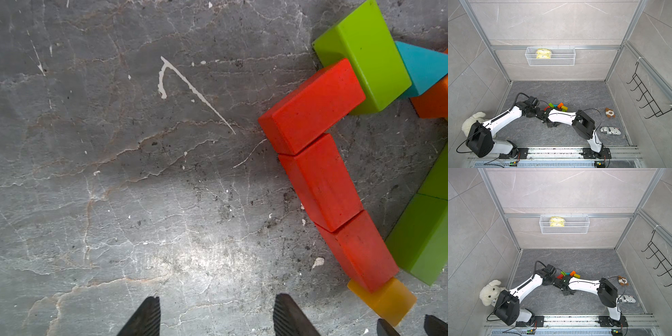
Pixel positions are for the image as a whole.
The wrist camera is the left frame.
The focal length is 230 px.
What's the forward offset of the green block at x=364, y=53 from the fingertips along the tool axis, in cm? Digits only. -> 10.1
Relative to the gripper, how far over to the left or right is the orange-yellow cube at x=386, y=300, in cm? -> right: 13.1
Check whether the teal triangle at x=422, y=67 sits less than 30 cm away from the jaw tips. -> yes
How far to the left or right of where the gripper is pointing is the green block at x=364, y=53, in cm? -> right: 9.3
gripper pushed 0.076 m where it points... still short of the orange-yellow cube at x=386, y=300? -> no
